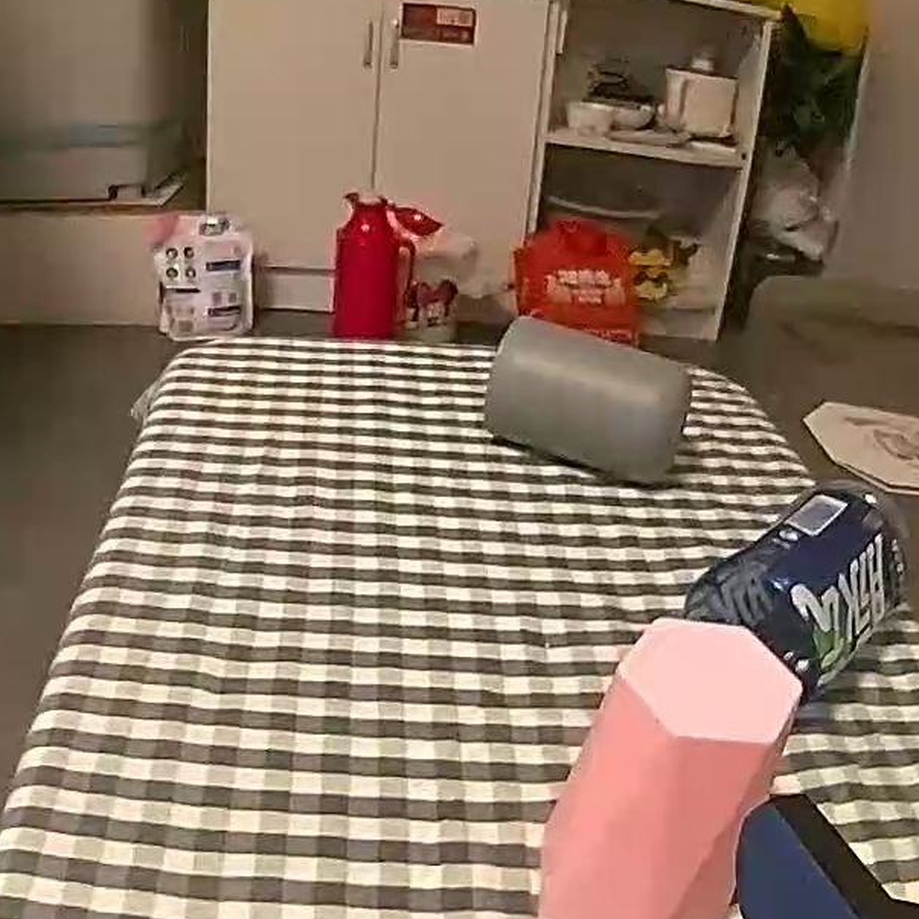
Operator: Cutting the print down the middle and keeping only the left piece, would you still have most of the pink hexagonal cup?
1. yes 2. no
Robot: 2.
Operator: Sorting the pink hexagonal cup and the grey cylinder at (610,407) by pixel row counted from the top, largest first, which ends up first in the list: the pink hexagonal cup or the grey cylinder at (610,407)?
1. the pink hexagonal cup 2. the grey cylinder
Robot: 1.
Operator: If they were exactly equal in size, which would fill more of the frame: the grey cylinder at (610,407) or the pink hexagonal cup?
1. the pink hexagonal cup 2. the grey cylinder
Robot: 1.
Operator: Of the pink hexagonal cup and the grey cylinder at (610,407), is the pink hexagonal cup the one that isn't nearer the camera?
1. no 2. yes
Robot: 1.
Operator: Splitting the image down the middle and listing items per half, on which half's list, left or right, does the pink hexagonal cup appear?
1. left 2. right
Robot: 2.
